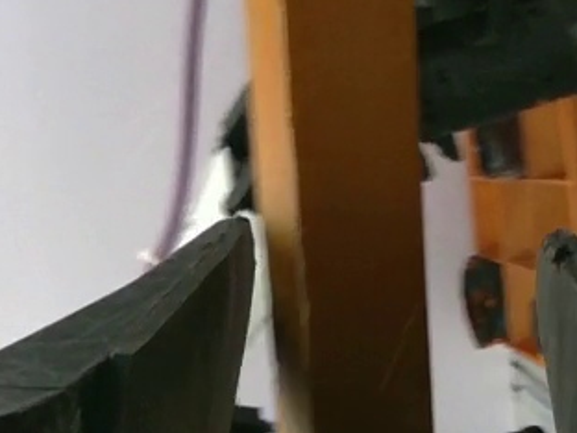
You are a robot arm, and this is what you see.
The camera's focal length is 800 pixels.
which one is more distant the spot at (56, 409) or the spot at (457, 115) The spot at (457, 115)
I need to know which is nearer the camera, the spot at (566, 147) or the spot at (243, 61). The spot at (566, 147)
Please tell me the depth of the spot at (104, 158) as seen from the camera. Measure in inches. 32.3 inches
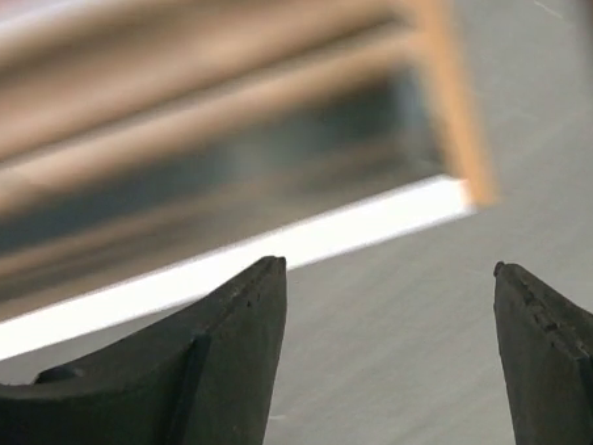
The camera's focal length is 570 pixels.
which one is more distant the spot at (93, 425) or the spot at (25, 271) The spot at (25, 271)
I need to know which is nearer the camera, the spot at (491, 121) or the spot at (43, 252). The spot at (491, 121)
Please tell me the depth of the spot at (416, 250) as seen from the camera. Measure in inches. 10.1 inches
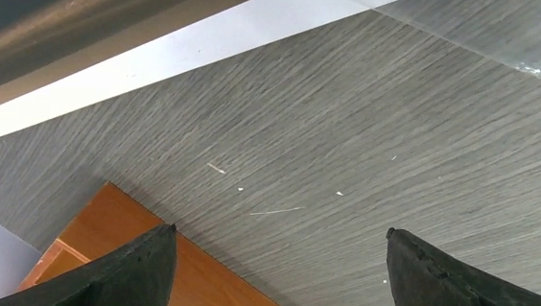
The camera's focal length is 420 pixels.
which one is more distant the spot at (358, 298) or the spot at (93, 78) The spot at (358, 298)
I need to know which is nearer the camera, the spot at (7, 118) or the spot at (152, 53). The spot at (152, 53)
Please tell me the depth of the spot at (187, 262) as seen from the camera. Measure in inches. 10.7 inches
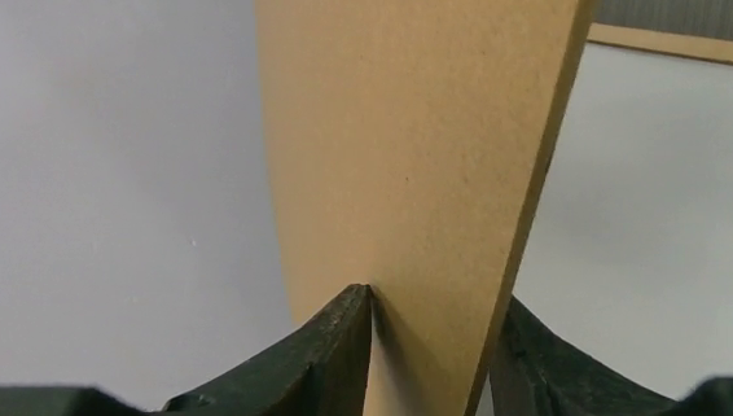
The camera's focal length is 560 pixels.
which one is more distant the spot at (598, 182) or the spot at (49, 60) The spot at (49, 60)
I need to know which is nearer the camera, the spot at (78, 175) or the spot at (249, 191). The spot at (78, 175)
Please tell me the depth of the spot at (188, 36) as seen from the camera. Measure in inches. 25.3 inches
